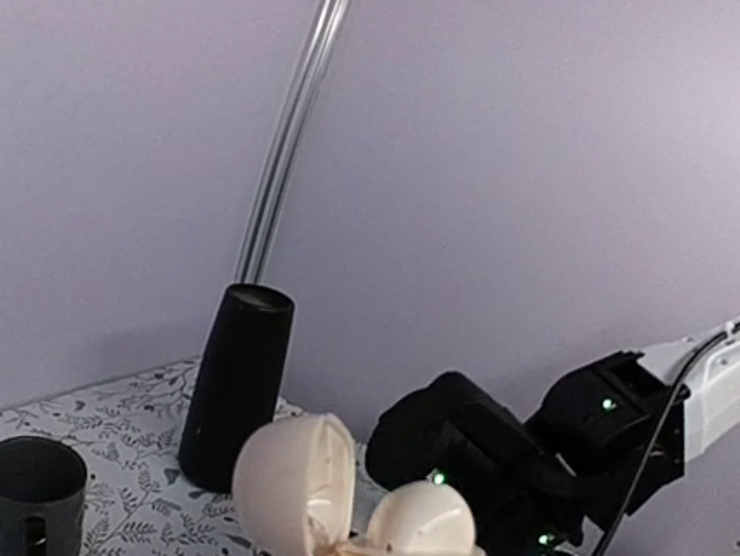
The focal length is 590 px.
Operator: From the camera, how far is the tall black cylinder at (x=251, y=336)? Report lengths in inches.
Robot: 21.7 inches
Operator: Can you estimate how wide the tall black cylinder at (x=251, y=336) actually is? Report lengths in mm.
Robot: 82 millimetres
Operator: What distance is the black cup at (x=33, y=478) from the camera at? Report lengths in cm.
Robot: 43.8 centimetres
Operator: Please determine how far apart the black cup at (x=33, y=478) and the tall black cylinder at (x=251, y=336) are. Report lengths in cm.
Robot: 24.3 centimetres
